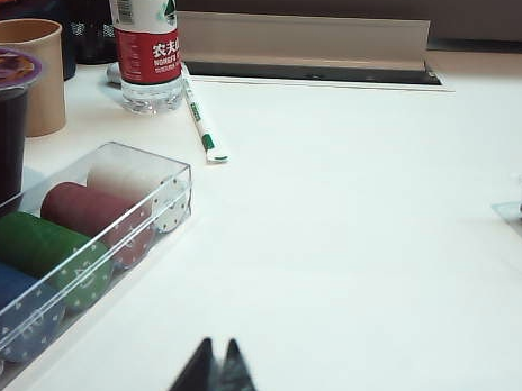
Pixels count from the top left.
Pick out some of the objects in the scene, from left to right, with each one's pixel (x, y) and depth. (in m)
- maroon thread spool: [72, 206], 0.331 m
- white thread spool: [131, 183], 0.353 m
- white green pen: [215, 152], 0.463 m

